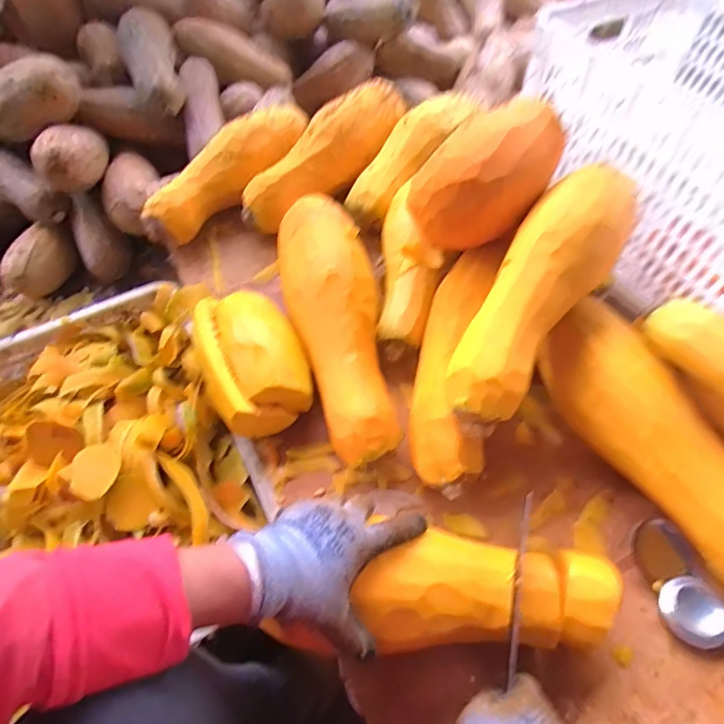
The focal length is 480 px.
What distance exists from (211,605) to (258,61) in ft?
3.93

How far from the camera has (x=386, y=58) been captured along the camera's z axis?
1.24 metres

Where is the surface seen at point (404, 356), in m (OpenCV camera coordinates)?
(0.058, -0.007, 0.652)

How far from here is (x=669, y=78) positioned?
2.733ft

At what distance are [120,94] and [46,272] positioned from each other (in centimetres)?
44.3

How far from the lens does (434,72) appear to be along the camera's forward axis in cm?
127.1

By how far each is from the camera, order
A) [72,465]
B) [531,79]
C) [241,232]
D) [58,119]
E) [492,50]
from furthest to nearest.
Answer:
[492,50]
[58,119]
[241,232]
[531,79]
[72,465]

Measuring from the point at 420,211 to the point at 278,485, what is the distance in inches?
15.15

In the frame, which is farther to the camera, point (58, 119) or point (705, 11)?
point (58, 119)

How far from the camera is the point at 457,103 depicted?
83.7 centimetres

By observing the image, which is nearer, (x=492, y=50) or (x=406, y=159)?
(x=406, y=159)

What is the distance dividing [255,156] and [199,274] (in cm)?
21.8

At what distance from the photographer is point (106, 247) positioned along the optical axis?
1.11 meters

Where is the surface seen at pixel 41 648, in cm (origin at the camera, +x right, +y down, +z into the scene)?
(-18.7, 16.7, 27.7)

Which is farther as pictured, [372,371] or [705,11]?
[705,11]

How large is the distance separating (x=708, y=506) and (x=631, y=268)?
37.3 cm

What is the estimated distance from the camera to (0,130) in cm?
103.7

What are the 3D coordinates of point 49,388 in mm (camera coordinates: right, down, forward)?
(-446, 38, 678)

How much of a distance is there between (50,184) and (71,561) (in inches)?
37.55

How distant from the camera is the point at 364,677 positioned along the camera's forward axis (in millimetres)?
483

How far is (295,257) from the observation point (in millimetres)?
671

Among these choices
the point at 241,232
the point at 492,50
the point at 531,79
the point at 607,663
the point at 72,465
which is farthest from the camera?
the point at 492,50

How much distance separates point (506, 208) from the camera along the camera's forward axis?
58.0 cm
